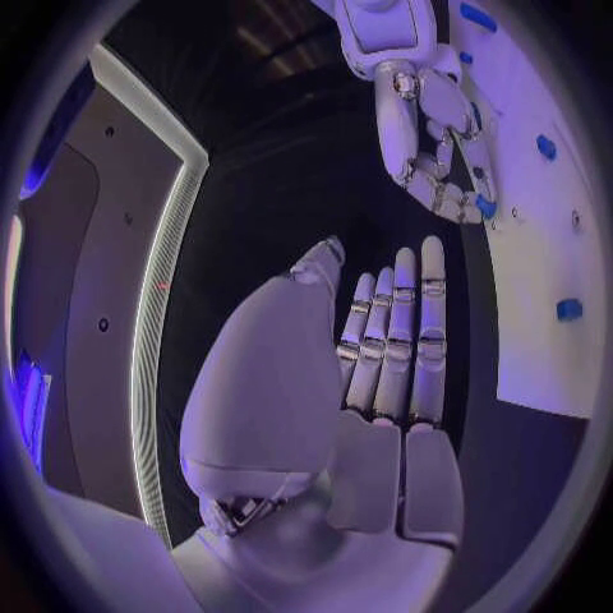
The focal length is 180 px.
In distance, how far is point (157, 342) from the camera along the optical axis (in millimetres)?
783

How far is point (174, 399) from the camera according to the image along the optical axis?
656mm

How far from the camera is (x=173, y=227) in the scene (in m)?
0.856

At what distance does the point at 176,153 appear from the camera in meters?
0.853

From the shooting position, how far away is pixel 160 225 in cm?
80.8

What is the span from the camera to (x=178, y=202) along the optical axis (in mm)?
874

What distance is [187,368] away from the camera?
644 millimetres

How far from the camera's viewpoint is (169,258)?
84.0 cm

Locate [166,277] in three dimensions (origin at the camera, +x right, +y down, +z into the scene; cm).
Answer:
(-86.1, -13.9, 82.7)

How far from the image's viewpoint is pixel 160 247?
80.8cm

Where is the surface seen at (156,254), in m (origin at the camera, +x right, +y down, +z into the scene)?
(-0.937, -0.254, 0.794)

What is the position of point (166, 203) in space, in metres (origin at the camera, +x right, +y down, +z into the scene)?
(-0.947, -0.547, 0.835)
